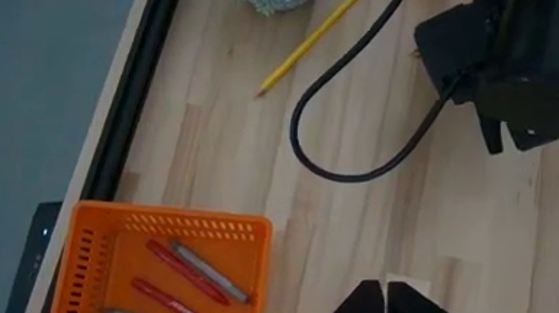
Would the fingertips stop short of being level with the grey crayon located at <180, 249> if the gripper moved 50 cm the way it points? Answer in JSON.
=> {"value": false}
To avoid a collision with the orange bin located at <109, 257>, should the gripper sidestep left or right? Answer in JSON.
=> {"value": "right"}
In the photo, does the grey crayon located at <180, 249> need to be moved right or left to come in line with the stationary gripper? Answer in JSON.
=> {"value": "right"}
